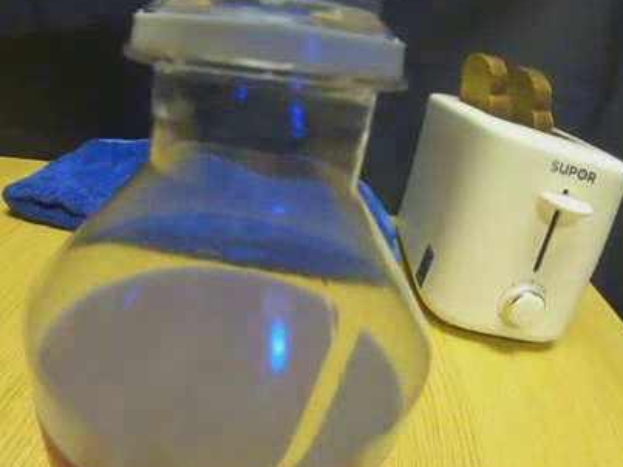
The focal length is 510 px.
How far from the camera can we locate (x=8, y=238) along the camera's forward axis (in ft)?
1.09

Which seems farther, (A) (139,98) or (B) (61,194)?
(A) (139,98)

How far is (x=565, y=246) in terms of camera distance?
0.931 feet

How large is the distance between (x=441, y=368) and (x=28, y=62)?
1.714 feet

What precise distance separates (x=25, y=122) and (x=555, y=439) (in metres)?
0.60

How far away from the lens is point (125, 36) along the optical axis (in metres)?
0.45

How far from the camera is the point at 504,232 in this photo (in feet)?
0.95

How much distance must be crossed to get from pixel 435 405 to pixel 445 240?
0.400ft

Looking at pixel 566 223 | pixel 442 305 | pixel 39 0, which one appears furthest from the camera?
pixel 39 0

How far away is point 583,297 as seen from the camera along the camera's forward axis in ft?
1.39

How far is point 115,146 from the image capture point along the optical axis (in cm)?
45.4

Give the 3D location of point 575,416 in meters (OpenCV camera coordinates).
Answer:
(0.179, 0.121, 0.265)

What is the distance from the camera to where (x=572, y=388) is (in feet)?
0.95

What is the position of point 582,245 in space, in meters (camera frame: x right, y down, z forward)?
(0.176, 0.003, 0.283)

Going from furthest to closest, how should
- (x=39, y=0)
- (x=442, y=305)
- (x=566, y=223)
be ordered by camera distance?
(x=39, y=0), (x=442, y=305), (x=566, y=223)

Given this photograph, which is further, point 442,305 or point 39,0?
point 39,0

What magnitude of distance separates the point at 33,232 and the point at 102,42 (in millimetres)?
252

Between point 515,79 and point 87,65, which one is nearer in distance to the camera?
point 515,79

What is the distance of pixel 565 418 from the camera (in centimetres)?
26.2

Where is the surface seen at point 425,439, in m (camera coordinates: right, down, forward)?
(0.064, 0.115, 0.229)

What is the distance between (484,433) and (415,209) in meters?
0.23

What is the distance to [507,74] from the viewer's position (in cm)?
33.7

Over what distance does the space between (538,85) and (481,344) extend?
0.705 ft
